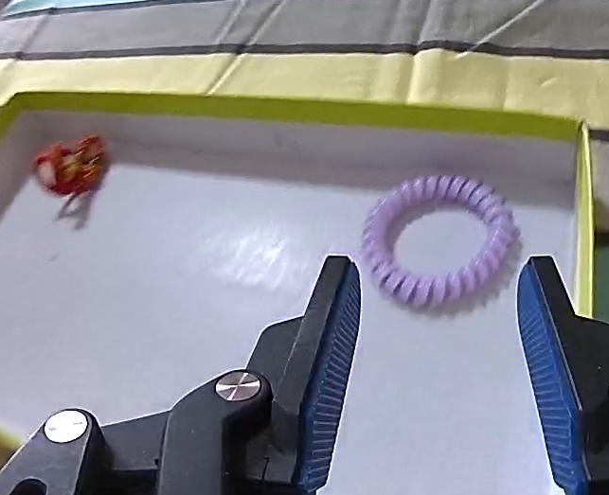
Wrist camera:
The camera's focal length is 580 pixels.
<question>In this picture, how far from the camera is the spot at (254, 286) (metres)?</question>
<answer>0.214</answer>
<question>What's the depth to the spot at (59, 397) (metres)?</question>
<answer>0.210</answer>
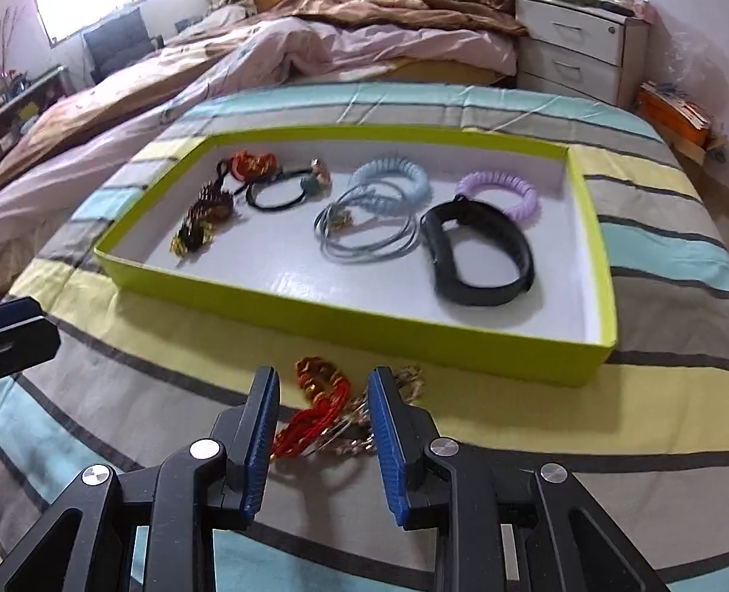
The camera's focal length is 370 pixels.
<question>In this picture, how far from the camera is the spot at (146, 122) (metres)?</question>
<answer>0.556</answer>
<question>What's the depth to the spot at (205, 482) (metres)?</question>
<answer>0.067</answer>
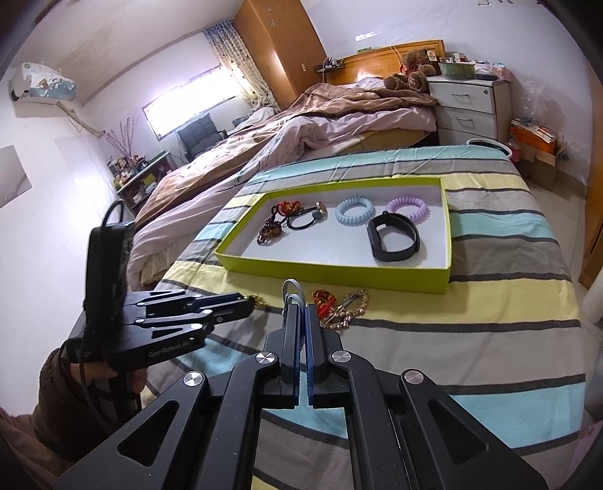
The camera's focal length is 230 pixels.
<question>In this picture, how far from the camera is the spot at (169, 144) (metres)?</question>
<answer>2.327</answer>
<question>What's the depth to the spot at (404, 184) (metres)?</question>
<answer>0.270</answer>
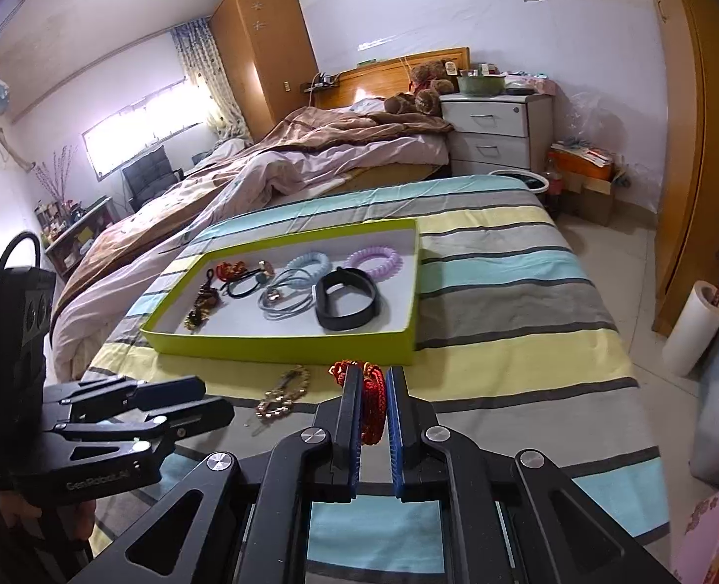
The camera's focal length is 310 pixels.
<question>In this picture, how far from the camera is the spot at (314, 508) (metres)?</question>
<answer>0.134</answer>
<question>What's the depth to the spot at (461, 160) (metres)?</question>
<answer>1.222</answer>
